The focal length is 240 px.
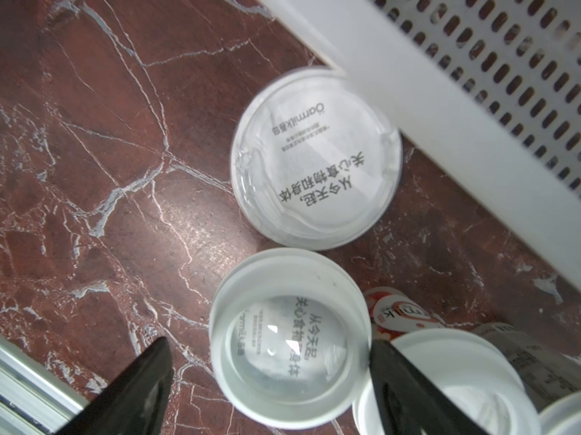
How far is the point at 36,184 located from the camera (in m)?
0.158

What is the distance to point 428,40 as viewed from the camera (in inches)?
5.64

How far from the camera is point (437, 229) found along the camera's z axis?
0.566 ft

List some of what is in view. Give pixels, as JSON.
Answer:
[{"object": "table cup", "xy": [288, 339]}]

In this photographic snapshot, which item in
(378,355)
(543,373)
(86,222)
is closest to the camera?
(378,355)

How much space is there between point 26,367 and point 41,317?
0.049 meters

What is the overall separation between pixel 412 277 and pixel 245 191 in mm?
136

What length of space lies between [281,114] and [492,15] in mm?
136

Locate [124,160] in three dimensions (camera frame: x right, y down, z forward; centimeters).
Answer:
(-11.4, -3.7, 15.6)

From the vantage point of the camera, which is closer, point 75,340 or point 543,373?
point 543,373

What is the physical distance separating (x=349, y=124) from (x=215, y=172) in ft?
0.311

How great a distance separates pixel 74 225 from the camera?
0.164 metres

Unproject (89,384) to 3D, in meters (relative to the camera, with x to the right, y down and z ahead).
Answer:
(-0.169, 0.130, 0.192)

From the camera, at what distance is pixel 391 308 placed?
15.1 centimetres

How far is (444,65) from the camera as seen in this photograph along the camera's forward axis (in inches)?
5.83

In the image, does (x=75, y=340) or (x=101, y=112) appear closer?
(x=101, y=112)

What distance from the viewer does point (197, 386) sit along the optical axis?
0.637 ft

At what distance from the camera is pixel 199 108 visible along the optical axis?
0.151m
